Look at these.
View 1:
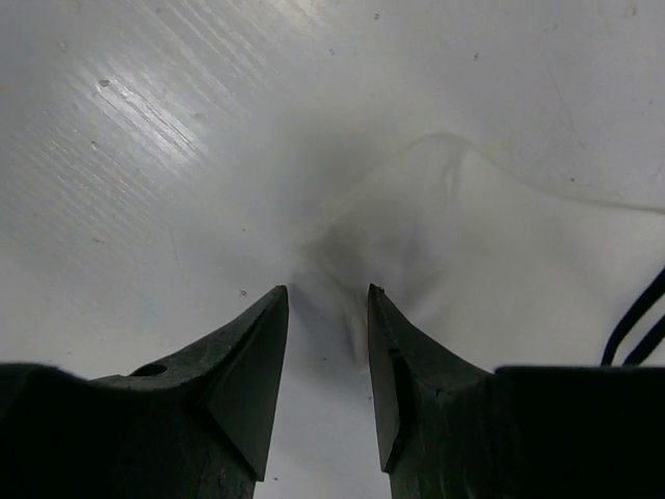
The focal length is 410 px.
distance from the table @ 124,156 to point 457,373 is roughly 12.4 centimeters
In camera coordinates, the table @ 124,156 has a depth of 13.6 centimeters.
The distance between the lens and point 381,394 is 10.1 centimeters.
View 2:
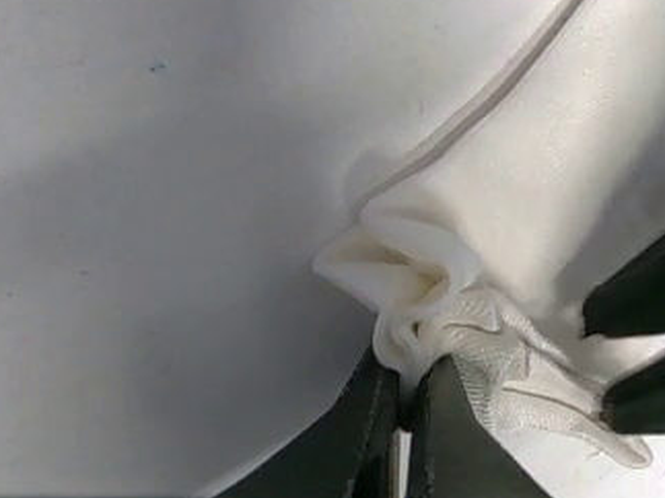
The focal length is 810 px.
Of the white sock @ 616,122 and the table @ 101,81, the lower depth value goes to the table.
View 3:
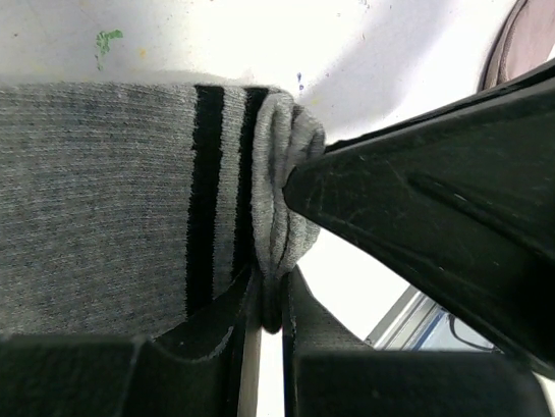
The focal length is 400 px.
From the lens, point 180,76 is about 11.3 centimeters away.
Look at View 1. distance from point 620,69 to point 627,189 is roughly 4.4 centimeters
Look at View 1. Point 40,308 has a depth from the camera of 15.3 centimeters.
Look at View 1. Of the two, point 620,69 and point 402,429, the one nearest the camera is point 402,429.
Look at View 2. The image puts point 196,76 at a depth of 11.9 centimeters.
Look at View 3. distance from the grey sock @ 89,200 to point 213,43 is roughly 5.6 centimeters
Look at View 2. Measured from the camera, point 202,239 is 12.9 centimeters away.
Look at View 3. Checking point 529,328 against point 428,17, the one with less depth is point 529,328.
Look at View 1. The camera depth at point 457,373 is 7.5 centimeters.
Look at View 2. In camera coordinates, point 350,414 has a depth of 10.7 centimeters.
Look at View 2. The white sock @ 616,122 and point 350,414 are 9.0 centimeters apart.
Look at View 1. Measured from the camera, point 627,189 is 15.4 centimeters away.
